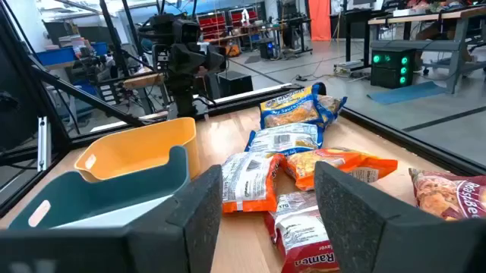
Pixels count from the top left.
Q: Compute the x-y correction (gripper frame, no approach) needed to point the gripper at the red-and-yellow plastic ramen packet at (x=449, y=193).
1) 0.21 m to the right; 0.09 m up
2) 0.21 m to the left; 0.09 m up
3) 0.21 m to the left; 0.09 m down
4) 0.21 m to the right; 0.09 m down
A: 4
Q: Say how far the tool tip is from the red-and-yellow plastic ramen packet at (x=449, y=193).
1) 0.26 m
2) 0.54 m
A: 1
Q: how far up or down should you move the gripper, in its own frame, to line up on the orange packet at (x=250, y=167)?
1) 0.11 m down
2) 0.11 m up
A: 1
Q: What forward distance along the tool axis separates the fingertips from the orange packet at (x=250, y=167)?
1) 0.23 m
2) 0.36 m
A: 1
